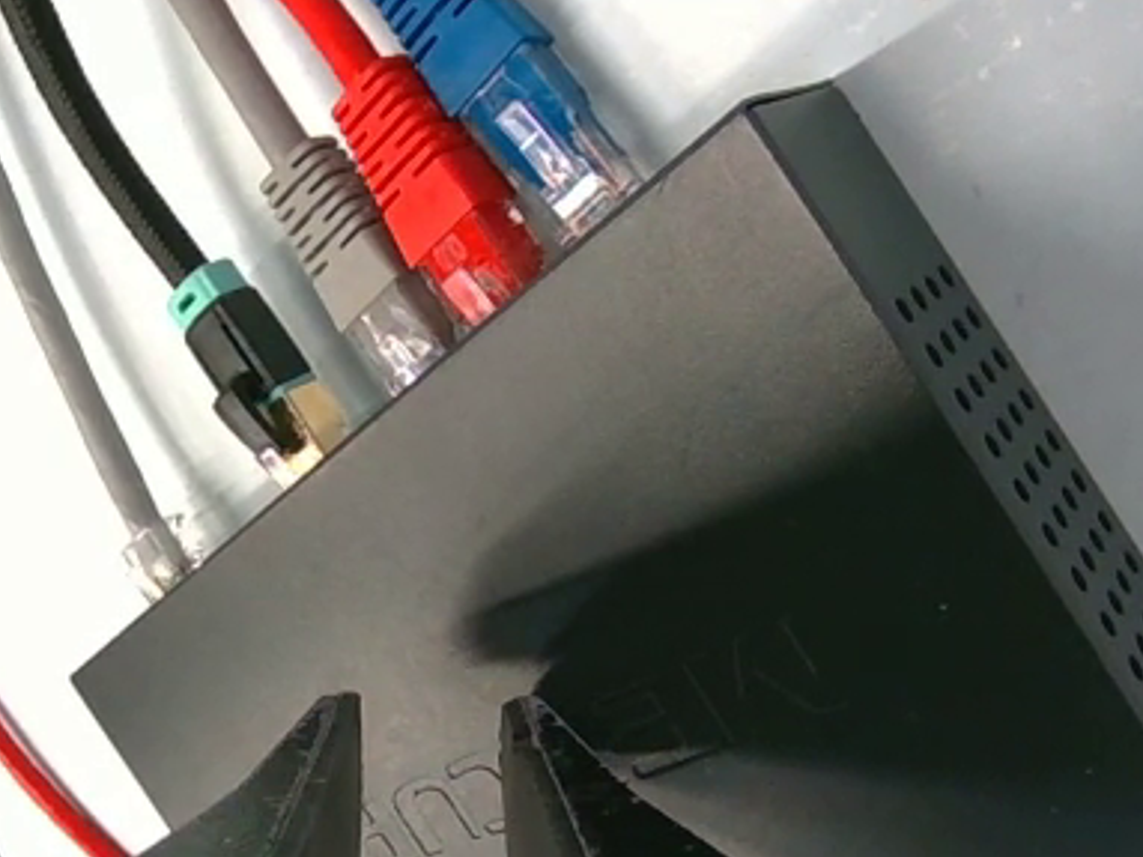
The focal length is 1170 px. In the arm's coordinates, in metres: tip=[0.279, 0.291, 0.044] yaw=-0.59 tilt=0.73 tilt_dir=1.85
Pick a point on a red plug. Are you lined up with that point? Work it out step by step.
Red plug: at (428, 174)
Where the gripper would land if lowered vertically: (473, 687)
Error right in the picture ≈ -0.010 m
Error up in the picture ≈ 0.064 m
Picture right, in the arm's axes = (cos(yaw), sin(yaw)) = (cos(-0.59), sin(-0.59)) = (0.831, -0.556)
Picture up, in the arm's axes = (-sin(yaw), cos(yaw)) = (0.556, 0.831)
Move = error right × picture right + error up × picture up = -0.010 × (0.831, -0.556) + 0.064 × (0.556, 0.831) = (0.027, 0.059) m
New position = tip + move = (0.279, 0.291) + (0.027, 0.059) = (0.306, 0.350) m
Distance to move = √(0.027² + 0.059²) = 0.065 m
Lined up (within 0.02 m)? 0.065 ≥ 0.02, so no
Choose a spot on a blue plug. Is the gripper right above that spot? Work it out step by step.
Blue plug: at (505, 70)
Where the gripper would land if lowered vertically: (473, 687)
Error right in the picture ≈ -0.002 m
Error up in the picture ≈ 0.075 m
Picture right, in the arm's axes = (cos(yaw), sin(yaw)) = (cos(-0.59), sin(-0.59)) = (0.831, -0.556)
Picture up, in the arm's axes = (-sin(yaw), cos(yaw)) = (0.556, 0.831)
Move = error right × picture right + error up × picture up = -0.002 × (0.831, -0.556) + 0.075 × (0.556, 0.831) = (0.040, 0.063) m
New position = tip + move = (0.279, 0.291) + (0.040, 0.063) = (0.319, 0.354) m
Distance to move = √(0.040² + 0.063²) = 0.075 m
Lined up (within 0.02 m)? 0.075 ≥ 0.02, so no
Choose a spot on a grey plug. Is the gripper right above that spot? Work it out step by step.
Grey plug: at (335, 234)
Where the gripper would land if lowered vertically: (473, 687)
Error right in the picture ≈ -0.024 m
Error up in the picture ≈ 0.056 m
Picture right, in the arm's axes = (cos(yaw), sin(yaw)) = (cos(-0.59), sin(-0.59)) = (0.831, -0.556)
Picture up, in the arm's axes = (-sin(yaw), cos(yaw)) = (0.556, 0.831)
Move = error right × picture right + error up × picture up = -0.024 × (0.831, -0.556) + 0.056 × (0.556, 0.831) = (0.011, 0.060) m
New position = tip + move = (0.279, 0.291) + (0.011, 0.060) = (0.290, 0.351) m
Distance to move = √(0.011² + 0.060²) = 0.061 m
Lined up (within 0.02 m)? 0.061 ≥ 0.02, so no
